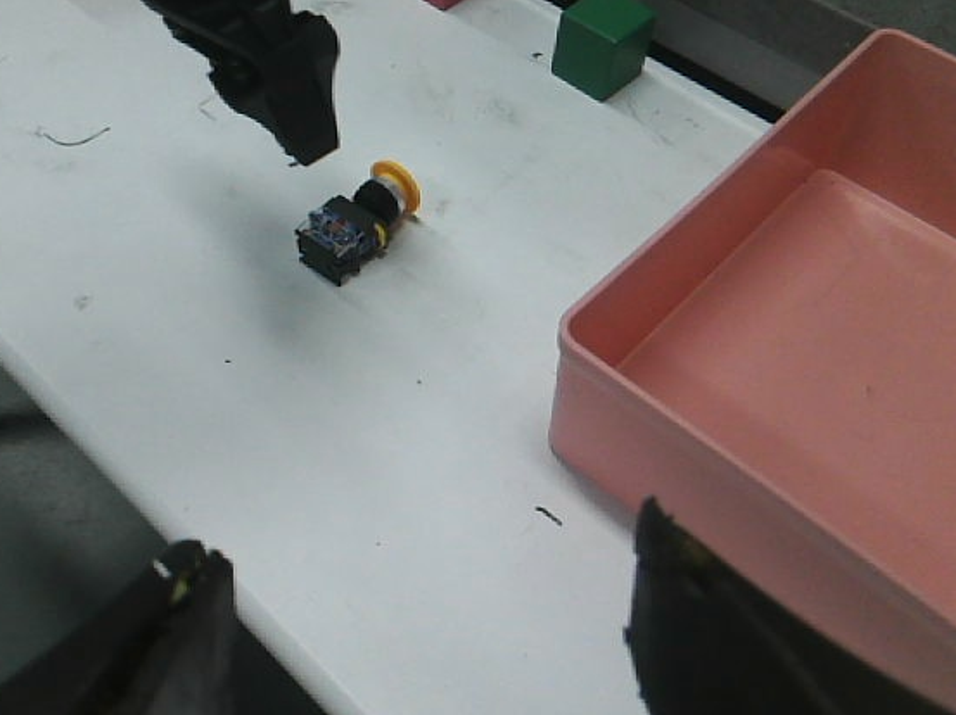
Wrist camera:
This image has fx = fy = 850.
- Side offset from my fingertips to the pink bin at (764, 373)? I need it in centimeters. No need to be exact.
= right by 19
- How far forward must the end effector still travel before its fingertips draw level with the pink bin at (764, 373)? I need it in centimeters. No need to be exact. Digits only.
= 35
